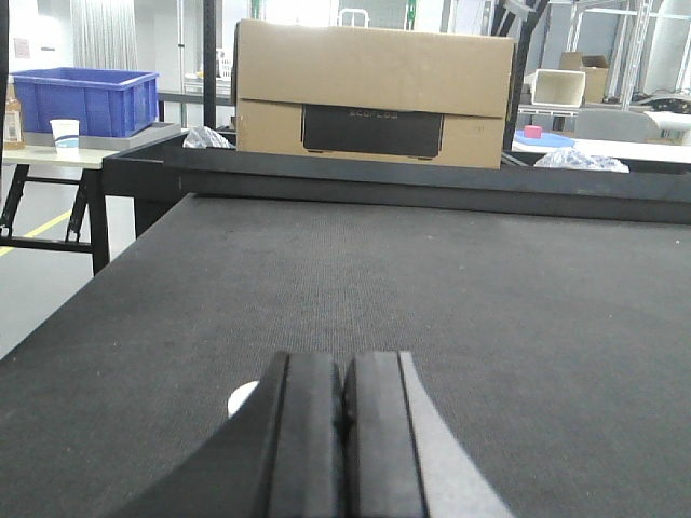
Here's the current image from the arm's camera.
What depth would a depth sensor at the camera report for the point at (450, 139), in mm?
933 mm
What is the depth value of the point at (470, 482), in mm?
74 mm
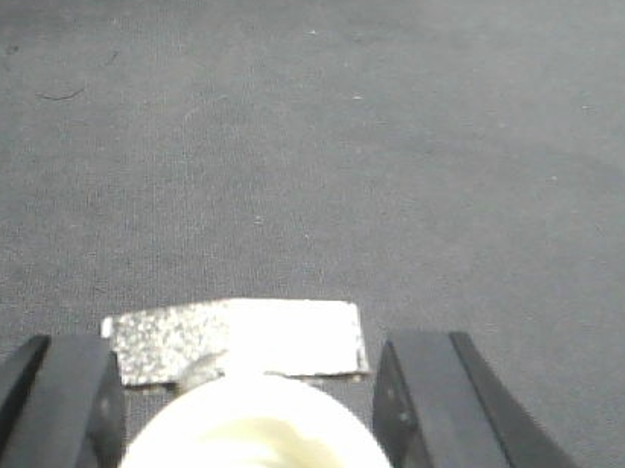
What depth would a depth sensor at the camera report for the belt located at (300, 139), in mm?
589 mm
What is the depth value of the point at (420, 22), in mm?
741 mm
